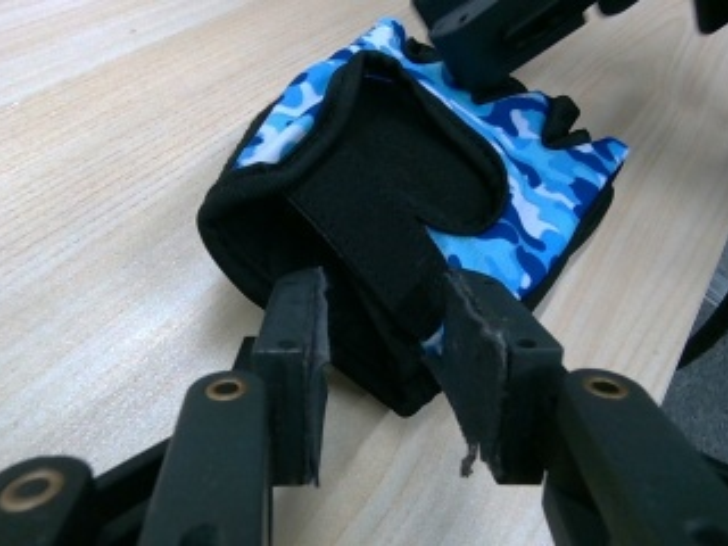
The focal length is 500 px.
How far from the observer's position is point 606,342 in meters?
0.146

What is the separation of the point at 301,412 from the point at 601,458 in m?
0.036

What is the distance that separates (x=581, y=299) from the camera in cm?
15.3

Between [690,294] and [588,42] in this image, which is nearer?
[690,294]

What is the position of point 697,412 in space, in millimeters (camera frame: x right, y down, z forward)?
(592, 249, 894)

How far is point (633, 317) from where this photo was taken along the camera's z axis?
15.4 cm

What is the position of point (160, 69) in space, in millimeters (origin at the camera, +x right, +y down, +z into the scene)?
(-66, -66, 156)

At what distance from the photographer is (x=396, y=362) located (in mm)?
98

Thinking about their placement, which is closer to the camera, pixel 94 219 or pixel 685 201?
pixel 94 219

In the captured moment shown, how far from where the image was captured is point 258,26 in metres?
0.180

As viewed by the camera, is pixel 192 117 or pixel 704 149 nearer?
pixel 192 117

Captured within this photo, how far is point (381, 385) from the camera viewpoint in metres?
0.105

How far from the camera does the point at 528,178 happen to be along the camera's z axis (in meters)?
0.140

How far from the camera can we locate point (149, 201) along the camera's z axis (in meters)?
0.131

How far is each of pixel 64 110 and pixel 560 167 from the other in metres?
0.145

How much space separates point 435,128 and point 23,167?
0.354 feet

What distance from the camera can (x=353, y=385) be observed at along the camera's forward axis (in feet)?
0.391

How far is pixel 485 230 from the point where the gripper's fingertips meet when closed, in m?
0.028

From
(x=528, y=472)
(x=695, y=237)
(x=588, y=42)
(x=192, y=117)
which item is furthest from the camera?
(x=588, y=42)

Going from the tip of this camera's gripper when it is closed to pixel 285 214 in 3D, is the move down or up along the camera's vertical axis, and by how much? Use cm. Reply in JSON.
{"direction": "up", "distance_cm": 1.9}

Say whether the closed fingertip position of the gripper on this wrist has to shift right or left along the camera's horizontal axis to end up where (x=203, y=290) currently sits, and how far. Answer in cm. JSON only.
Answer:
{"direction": "left", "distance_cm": 4.6}

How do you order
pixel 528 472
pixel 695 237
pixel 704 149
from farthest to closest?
pixel 704 149 → pixel 695 237 → pixel 528 472

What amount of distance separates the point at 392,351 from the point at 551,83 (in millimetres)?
160

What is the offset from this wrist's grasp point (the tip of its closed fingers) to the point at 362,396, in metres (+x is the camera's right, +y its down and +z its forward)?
(-0.006, 0.022, 0.004)

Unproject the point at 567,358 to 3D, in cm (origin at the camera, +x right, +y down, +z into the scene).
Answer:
(5.6, 2.4, 13.9)

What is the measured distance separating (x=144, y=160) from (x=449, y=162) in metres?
0.084

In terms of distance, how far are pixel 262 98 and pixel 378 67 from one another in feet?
0.172
